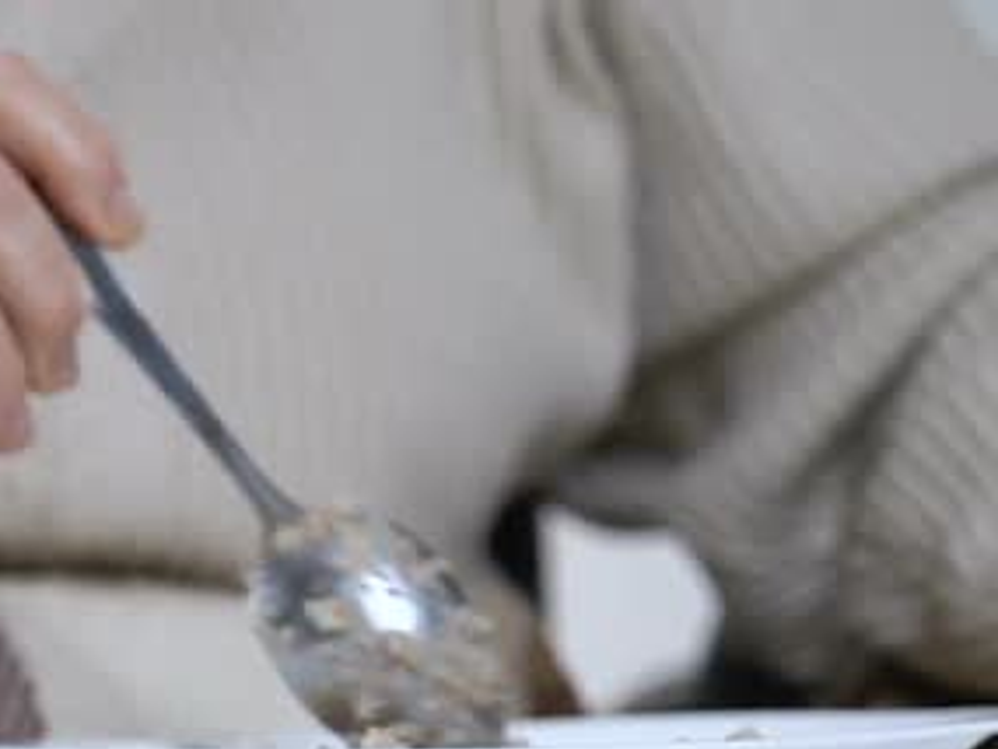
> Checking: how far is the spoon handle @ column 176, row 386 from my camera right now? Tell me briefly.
Looks like 0.97m.
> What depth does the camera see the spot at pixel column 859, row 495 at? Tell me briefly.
Roughly 1.26m.
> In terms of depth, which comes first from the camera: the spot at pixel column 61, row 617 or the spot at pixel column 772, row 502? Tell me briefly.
the spot at pixel column 61, row 617
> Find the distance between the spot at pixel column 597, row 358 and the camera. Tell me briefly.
The spot at pixel column 597, row 358 sits about 1.26m away.
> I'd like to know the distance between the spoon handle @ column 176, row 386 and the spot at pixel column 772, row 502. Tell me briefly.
Estimated: 0.39m.
